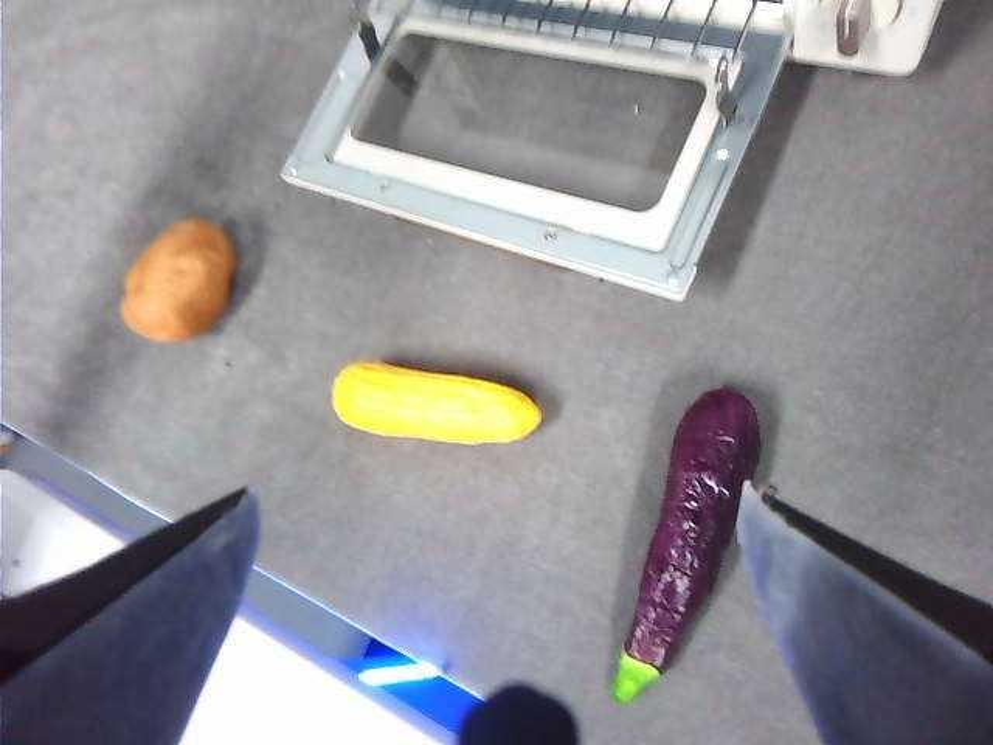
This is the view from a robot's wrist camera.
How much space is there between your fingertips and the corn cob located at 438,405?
28.1 cm
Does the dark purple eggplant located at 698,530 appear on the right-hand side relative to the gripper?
yes
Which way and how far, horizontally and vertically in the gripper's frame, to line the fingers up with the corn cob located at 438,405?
left by 4.1 cm / down by 9.6 cm
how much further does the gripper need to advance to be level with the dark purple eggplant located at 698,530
18.5 cm
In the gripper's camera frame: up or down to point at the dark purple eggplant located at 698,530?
down
